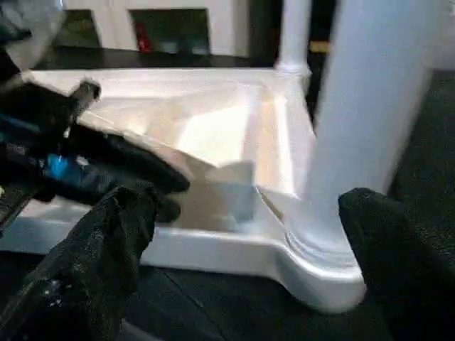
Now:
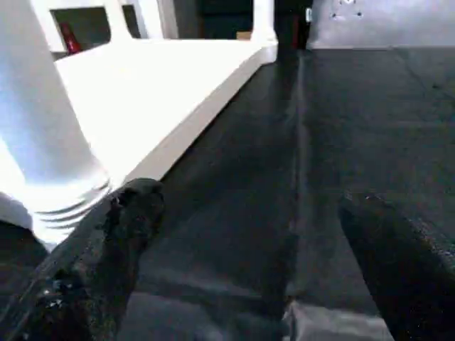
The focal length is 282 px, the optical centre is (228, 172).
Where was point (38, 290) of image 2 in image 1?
on the gripper
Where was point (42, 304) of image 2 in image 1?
on the gripper
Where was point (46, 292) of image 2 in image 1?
on the gripper
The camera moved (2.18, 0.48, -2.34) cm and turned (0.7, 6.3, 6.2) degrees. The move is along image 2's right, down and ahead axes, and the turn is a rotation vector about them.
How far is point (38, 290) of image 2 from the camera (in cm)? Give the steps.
Same point in image 1: it moves with the camera, so can't triangulate
Estimated depth ≈ 5.5 cm
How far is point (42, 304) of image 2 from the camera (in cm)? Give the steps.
Same point in image 1: it moves with the camera, so can't triangulate
Estimated depth ≈ 5.4 cm
